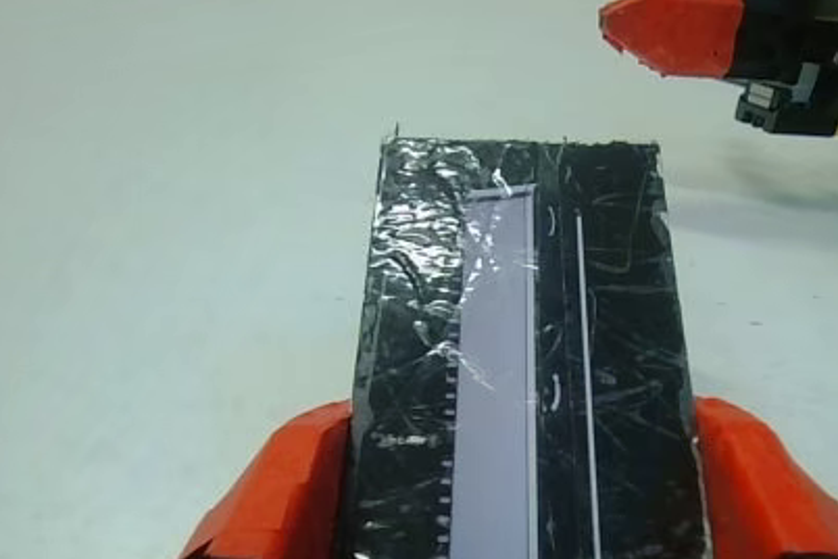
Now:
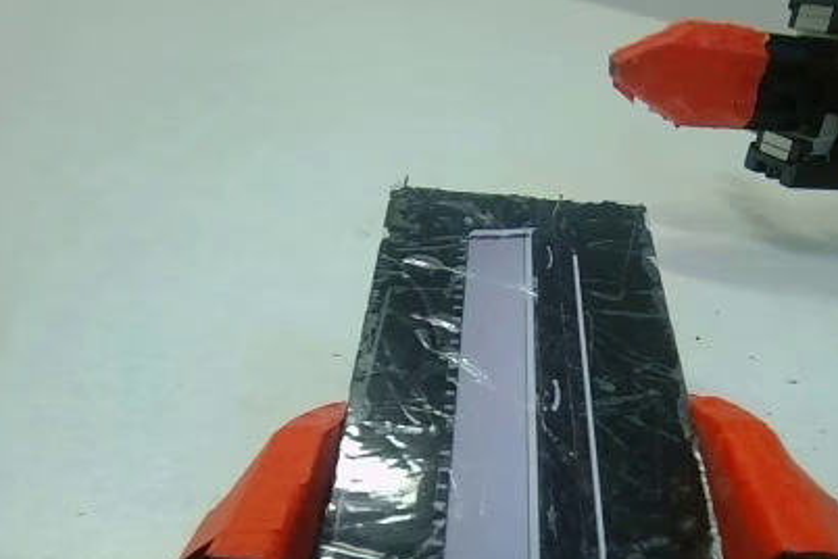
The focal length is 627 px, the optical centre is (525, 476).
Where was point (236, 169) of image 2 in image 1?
[271, 139]
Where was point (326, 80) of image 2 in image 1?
[357, 62]
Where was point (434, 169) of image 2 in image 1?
[448, 137]
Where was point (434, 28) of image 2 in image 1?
[463, 14]
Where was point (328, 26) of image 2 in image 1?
[363, 15]
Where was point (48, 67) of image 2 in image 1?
[114, 56]
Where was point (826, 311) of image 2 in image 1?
[805, 258]
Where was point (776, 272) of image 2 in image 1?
[762, 224]
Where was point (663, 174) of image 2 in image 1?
[667, 140]
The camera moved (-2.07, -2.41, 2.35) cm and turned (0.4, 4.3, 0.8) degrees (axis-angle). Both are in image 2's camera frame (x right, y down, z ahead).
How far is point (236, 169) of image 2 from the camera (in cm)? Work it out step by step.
Match in image 1: (271, 139)
Lens distortion: small
Corrected for the turn = (271, 139) rotated by (-0.4, -4.3, -0.8) degrees = (211, 137)
Parallax in y = 137 - 169 = -32 px
Pixels from centre = 137 - 476 = -339 px
Depth = (focal length * move down - pixels from centre * move ahead) / parallax = (627 * (-2.41) - (-339) * 2.35) / (-32) = (-1511.07 - (-796.65)) / (-32) = -714.42 / (-32) = 22.3 cm
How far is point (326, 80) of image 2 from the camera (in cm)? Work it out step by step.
Match in image 1: (357, 62)
Lens distortion: small
Corrected for the turn = (357, 62) rotated by (-0.4, -4.3, -0.8) degrees = (300, 61)
Parallax in x = 300 - 326 = -26 px
Pixels from centre = 300 - 525 = -225 px
Depth = (focal length * move right - pixels from centre * move ahead) / parallax = (627 * (-2.07) - (-225) * 2.35) / (-26) = (-1297.89 - (-528.75)) / (-26) = -769.14 / (-26) = 29.6 cm
